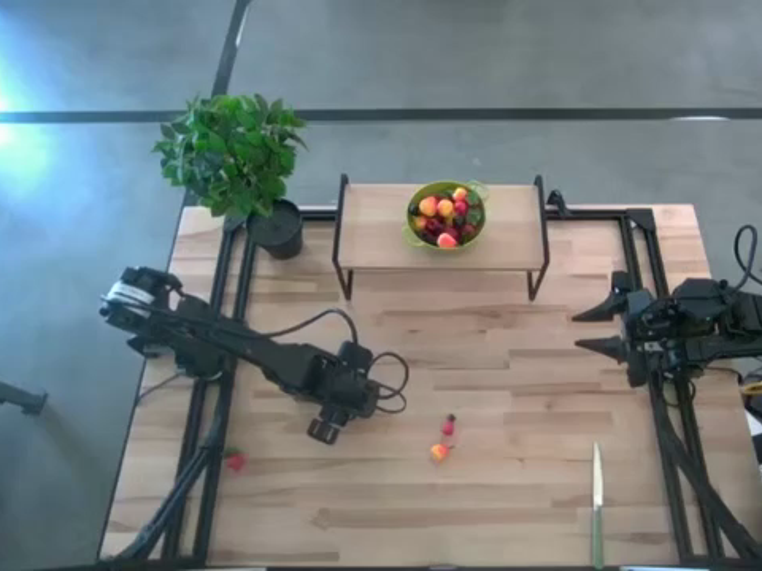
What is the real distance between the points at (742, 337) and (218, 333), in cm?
75.8
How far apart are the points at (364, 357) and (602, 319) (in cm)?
42.8
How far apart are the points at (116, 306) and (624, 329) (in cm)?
74.6
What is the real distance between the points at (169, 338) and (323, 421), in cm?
29.7
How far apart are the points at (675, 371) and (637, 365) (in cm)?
21.3
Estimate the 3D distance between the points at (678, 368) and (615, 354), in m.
0.175
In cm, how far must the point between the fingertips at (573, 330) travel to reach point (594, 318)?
4.3
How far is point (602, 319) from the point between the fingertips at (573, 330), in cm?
5.8
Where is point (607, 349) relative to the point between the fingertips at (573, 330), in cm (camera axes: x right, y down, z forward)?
4.8, 2.9, -2.2
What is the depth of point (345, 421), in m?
0.933
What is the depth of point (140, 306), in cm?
67.6
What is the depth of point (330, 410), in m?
0.920
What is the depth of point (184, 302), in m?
0.673
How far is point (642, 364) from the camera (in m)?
0.757
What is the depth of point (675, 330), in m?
0.784
